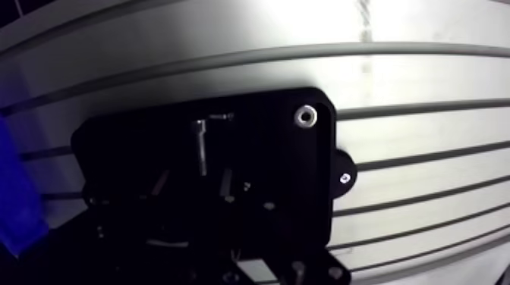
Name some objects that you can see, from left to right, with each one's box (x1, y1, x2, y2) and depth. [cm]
1. blue object: [0, 119, 49, 255]; 21.0 cm
2. metal bolt: [194, 120, 207, 176]; 19.6 cm
3. metal bolt: [294, 105, 317, 129]; 20.7 cm

